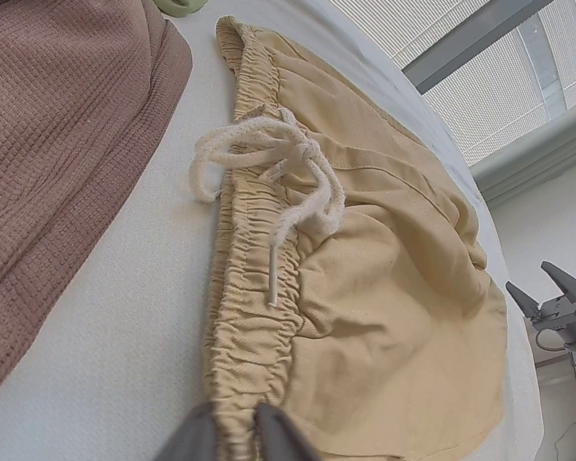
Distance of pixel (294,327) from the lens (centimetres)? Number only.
10.3
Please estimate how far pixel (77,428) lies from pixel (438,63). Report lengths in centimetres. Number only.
164.7
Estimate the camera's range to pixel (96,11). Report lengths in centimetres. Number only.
9.7
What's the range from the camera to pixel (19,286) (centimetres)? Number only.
5.8
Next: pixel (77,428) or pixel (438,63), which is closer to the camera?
pixel (77,428)
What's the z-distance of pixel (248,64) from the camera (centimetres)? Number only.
18.8
